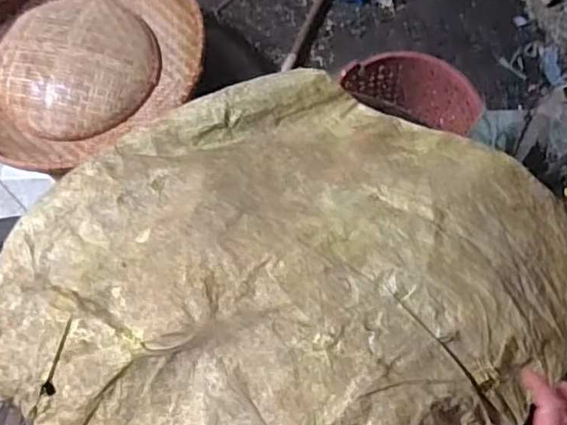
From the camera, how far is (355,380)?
1.707 ft

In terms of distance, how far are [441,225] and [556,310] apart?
14.9cm

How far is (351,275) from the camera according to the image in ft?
1.840

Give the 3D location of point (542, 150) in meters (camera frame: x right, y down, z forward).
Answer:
(0.626, -0.148, 1.403)

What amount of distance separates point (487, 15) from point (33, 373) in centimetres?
141.2

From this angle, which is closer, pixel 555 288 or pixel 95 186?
pixel 555 288

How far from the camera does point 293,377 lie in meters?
0.530

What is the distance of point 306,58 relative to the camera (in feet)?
5.098

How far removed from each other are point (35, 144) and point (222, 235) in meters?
0.928

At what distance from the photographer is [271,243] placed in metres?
0.584

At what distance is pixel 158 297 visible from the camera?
0.589m

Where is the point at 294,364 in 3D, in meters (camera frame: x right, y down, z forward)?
(0.011, 0.140, 0.533)

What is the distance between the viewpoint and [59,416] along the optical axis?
1.900 ft

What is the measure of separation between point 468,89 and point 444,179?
631 millimetres

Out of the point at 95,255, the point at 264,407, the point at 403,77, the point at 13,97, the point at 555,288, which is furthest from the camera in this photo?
the point at 13,97

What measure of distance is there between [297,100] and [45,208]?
1.041 ft

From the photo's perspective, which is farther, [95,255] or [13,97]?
[13,97]

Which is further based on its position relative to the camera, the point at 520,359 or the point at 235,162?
the point at 235,162

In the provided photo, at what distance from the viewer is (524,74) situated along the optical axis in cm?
150.0

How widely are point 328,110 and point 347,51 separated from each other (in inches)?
34.11

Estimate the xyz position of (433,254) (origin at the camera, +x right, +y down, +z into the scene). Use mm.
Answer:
(148, 41, 570)

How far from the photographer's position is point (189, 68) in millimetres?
1332

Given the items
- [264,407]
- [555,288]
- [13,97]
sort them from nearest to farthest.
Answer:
[264,407], [555,288], [13,97]
